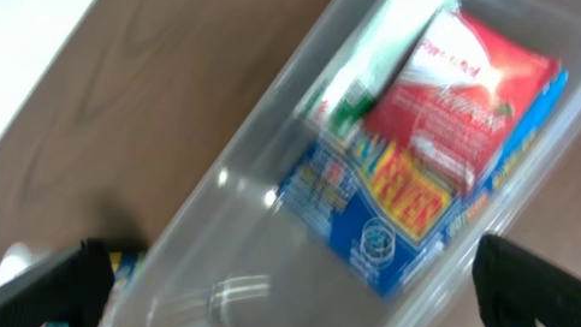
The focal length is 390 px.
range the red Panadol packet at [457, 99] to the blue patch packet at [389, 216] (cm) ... 8.4
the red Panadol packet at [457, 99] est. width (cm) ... 6.5
